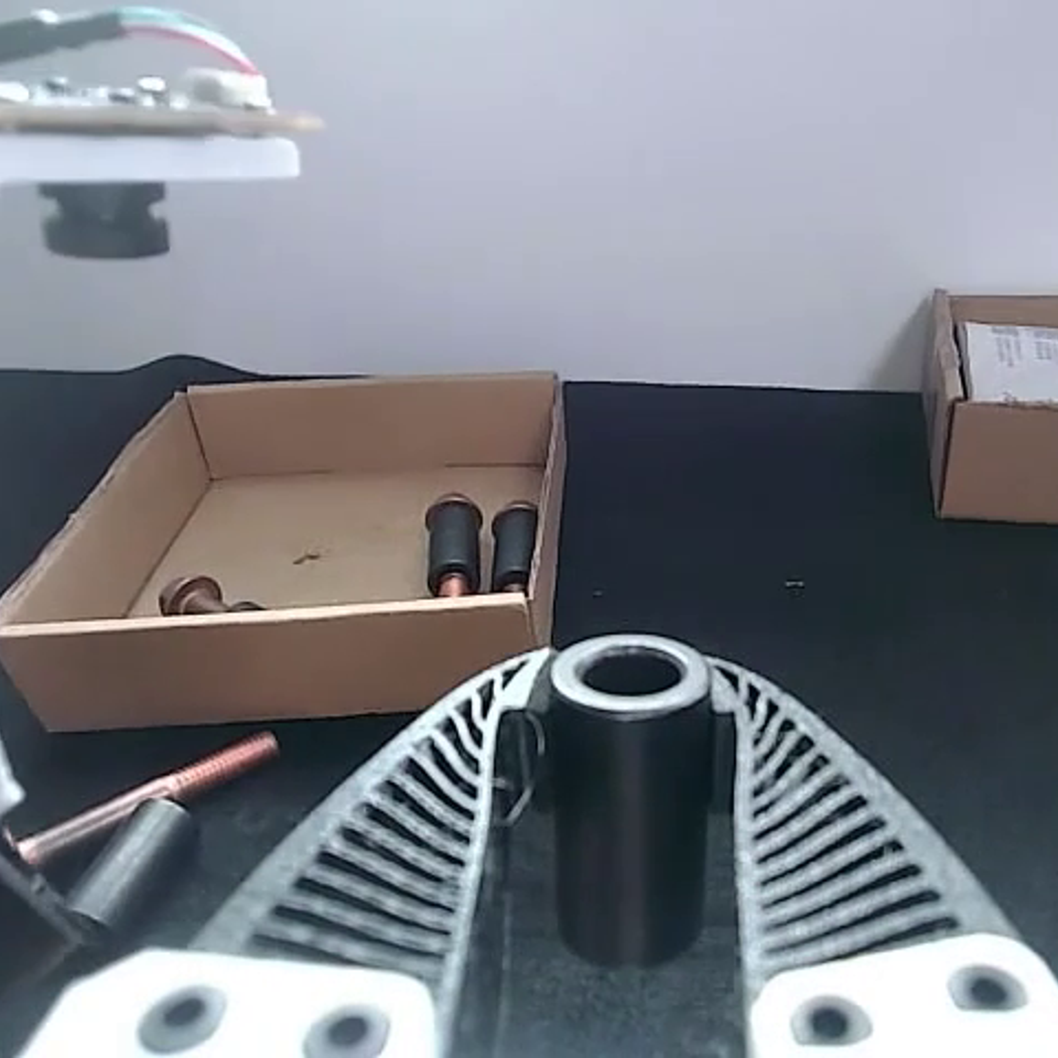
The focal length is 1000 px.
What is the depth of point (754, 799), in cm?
10.6
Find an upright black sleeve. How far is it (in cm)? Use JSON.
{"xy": [631, 827], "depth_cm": 12.2}
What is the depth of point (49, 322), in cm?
52.6
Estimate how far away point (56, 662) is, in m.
0.29
